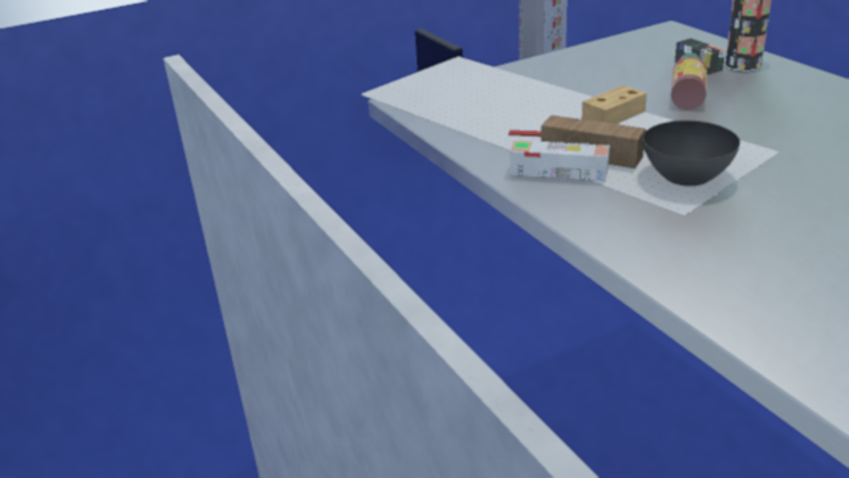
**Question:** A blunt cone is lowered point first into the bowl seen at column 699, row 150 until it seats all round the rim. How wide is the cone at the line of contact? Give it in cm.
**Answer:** 10.7

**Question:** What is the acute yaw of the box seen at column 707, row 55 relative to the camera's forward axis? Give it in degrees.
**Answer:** 28

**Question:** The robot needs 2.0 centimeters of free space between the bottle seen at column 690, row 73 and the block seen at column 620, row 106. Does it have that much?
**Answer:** yes

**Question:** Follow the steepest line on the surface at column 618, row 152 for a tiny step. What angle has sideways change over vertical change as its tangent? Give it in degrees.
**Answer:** 0

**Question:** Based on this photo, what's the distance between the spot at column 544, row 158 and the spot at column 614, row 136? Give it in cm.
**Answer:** 9.1

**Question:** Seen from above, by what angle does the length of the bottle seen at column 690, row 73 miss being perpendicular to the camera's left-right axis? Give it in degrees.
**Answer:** 18

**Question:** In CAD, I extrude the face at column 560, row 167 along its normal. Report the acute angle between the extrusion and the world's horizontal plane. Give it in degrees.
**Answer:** 0

